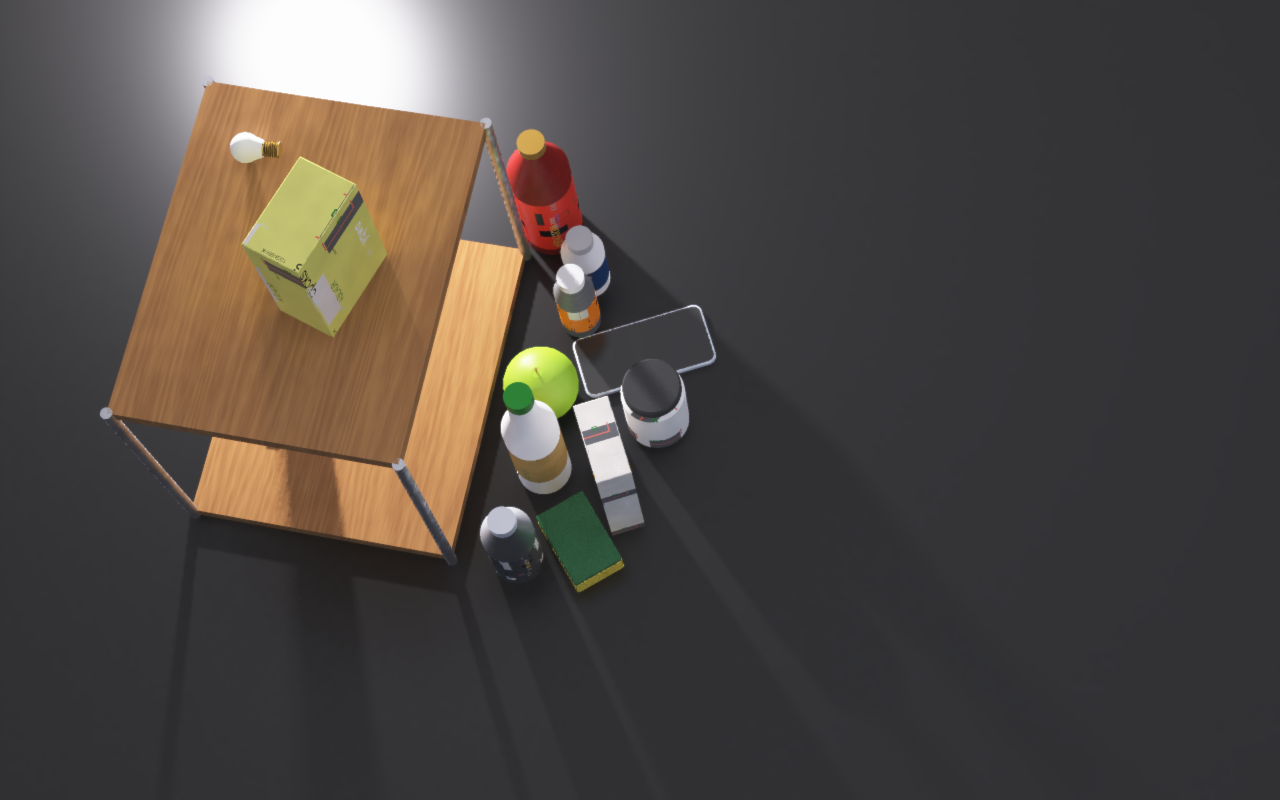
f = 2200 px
What's the depth to the sponge at (580, 541) in m? Use a full sentence.
Answer: The distance from the camera to the sponge at (580, 541) is 2.38 m.
what depth is the box at (609, 465) at
Answer in m. Use a full sentence.
Answer: The distance from the camera to the box at (609, 465) is 2.24 m.
What's the distance to the bottle at (587, 256) from the camera position in m? Use a full sentence.
Answer: The distance between the camera and the bottle at (587, 256) comes out to 2.43 m.
Who is nearer to the camera, the point at (141, 446) or the point at (299, 87)? Use a full sentence.
Answer: Looking at the point at (141, 446) and the point at (299, 87), what sits nearer the lens is the point at (141, 446).
